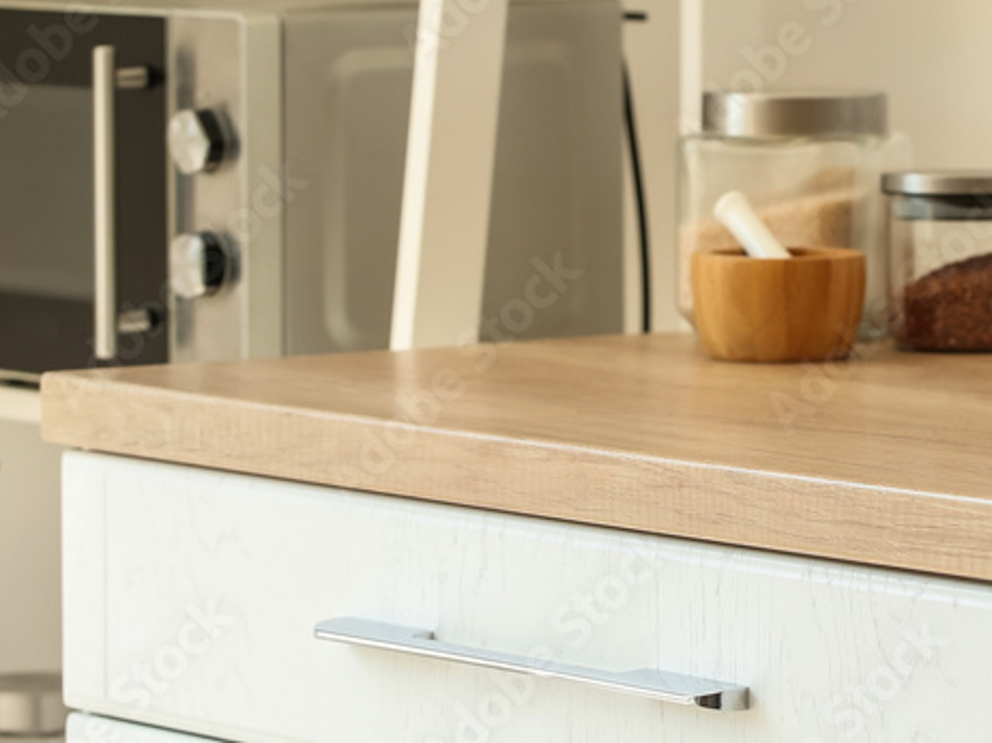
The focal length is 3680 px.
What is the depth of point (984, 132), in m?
2.43
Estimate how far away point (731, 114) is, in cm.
219.8
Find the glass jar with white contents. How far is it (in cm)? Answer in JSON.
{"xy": [791, 179], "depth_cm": 219.8}
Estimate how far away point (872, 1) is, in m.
2.49
